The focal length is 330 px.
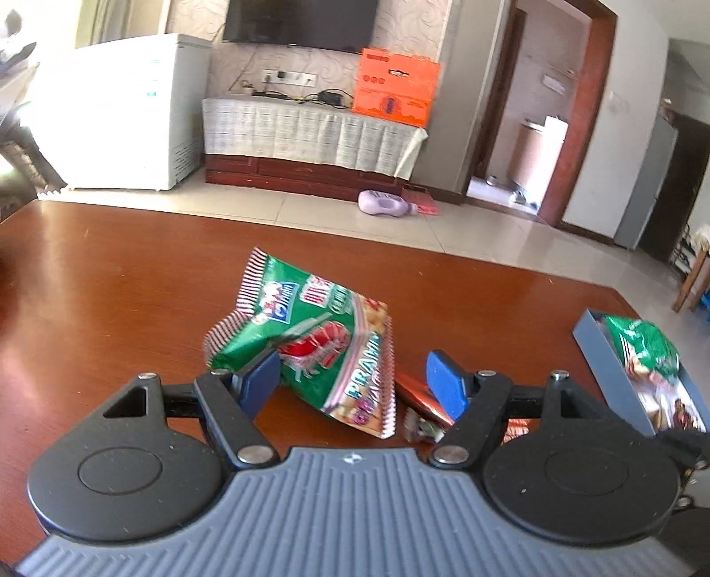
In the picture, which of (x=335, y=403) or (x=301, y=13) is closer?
(x=335, y=403)

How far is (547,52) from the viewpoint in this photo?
2613mm

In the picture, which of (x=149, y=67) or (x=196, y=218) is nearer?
(x=196, y=218)

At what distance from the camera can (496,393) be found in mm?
84

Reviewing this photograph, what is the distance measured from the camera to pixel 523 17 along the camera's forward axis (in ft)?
7.839

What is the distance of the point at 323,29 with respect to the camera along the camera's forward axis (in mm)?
1576

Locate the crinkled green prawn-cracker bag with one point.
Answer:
(311, 342)

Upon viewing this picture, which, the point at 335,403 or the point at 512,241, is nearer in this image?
the point at 335,403

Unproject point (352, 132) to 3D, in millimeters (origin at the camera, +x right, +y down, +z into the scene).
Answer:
(-23, -759, 1622)

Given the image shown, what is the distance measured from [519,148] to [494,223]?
5.615ft

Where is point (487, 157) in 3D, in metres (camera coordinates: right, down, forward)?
(1.456, -1.333, 3.335)

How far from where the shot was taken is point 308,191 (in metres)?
1.820

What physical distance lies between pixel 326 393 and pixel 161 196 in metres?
1.720

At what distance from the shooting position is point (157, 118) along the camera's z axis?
1.289m

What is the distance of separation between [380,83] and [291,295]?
1639mm

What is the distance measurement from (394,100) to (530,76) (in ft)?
8.250

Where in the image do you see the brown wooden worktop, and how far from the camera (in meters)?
(111, 283), 0.286 meters

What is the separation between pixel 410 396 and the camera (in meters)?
0.234

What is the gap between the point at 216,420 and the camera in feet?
0.235
